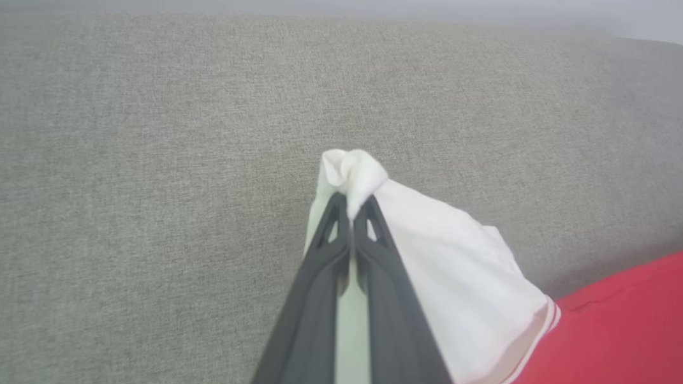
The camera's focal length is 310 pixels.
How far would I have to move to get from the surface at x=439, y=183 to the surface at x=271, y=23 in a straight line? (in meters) 0.192 meters.
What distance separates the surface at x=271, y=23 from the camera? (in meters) 0.262 meters.
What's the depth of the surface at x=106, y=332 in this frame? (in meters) 0.170 meters.
